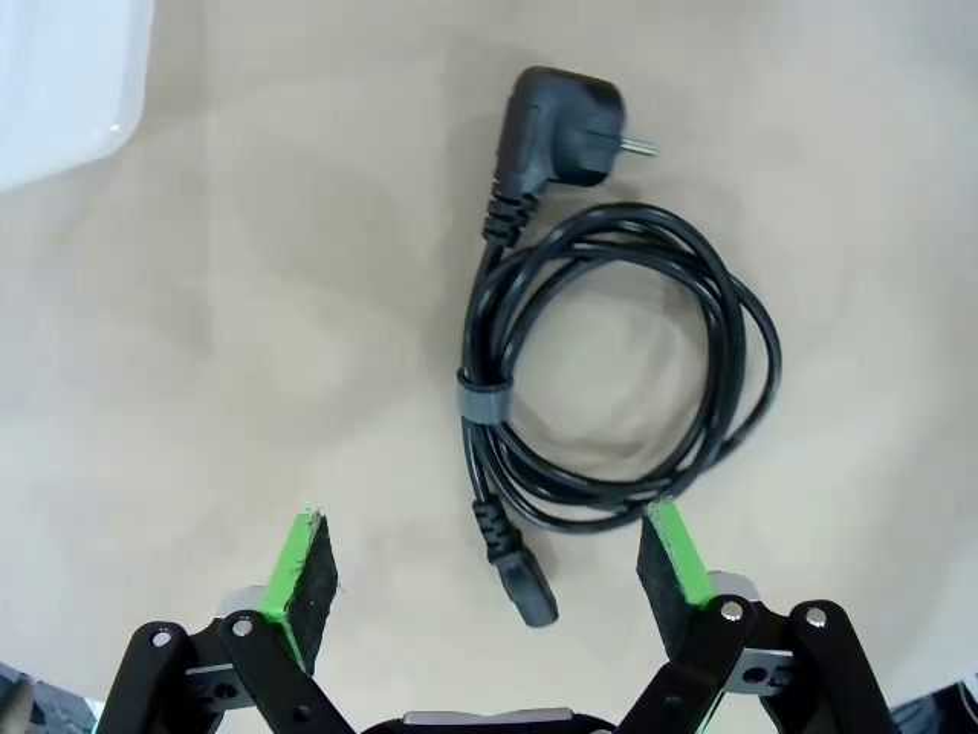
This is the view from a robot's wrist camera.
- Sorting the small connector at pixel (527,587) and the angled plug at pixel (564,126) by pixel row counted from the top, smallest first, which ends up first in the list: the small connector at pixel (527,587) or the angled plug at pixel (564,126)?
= the angled plug
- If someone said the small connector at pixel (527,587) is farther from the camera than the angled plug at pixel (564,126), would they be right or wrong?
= right
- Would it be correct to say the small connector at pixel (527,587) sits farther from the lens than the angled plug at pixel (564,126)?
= yes
